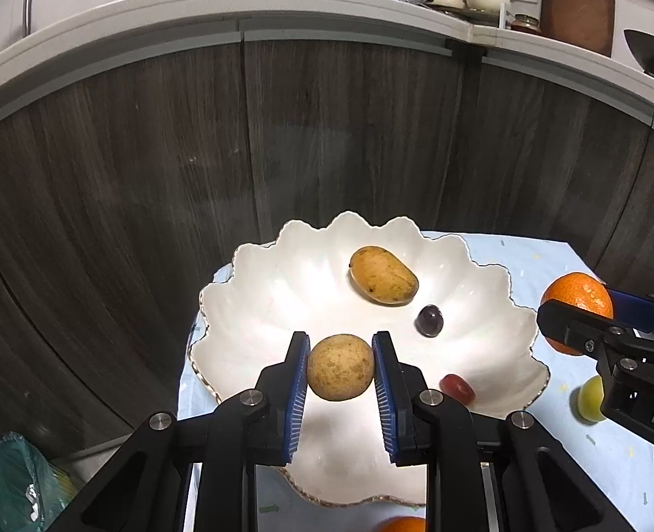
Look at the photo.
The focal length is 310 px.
The vector from the spot at x=471, y=281 to the mango at x=384, y=275 has a length of 9.3 cm.
Taking depth into account, the dark grape at x=429, y=320 and the scalloped white bowl at x=255, y=313 are 16.3 cm apart.
Relative to the camera, the dark grape at x=429, y=320 sits at a depth of 27.3 cm.
